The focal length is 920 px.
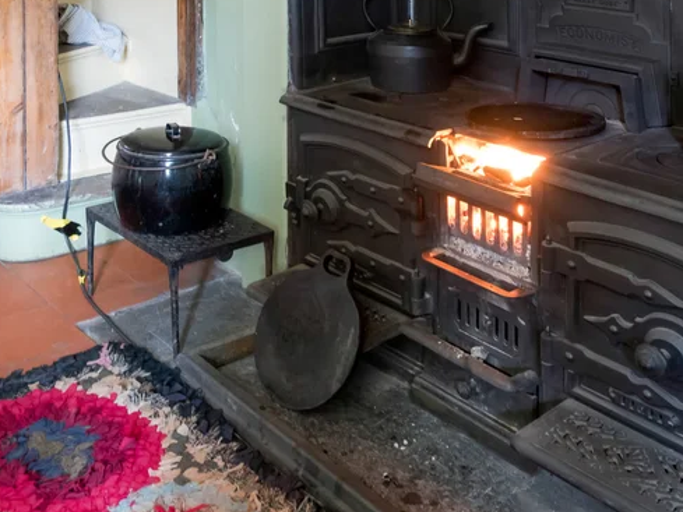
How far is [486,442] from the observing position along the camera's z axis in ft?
6.47

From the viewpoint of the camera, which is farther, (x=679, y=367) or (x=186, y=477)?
(x=186, y=477)

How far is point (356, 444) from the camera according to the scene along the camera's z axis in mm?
2009

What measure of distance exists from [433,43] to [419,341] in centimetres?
74

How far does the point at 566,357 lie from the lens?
5.78 ft

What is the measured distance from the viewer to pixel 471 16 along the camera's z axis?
2.34 m

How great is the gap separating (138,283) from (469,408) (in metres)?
1.29

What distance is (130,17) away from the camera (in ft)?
11.7

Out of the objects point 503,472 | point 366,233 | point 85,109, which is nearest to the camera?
point 503,472

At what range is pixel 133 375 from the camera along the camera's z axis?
232 cm

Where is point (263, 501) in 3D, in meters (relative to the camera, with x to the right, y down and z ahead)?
(-0.16, 0.50, 1.86)

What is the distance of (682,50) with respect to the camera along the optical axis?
1.86 meters

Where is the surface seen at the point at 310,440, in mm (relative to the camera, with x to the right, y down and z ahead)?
(-67, 405, 2017)

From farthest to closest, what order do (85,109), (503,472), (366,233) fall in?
(85,109) → (366,233) → (503,472)

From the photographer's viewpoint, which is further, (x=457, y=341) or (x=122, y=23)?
(x=122, y=23)

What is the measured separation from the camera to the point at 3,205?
2.95 meters

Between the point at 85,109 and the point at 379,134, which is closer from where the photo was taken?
the point at 379,134

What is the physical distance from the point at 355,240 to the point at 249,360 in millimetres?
418

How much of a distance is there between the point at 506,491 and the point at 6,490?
1012mm

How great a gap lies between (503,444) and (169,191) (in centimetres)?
108

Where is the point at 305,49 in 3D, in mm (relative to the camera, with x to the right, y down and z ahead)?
(-94, -539, 2399)

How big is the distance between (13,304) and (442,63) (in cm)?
144

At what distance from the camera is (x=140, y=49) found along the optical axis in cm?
350
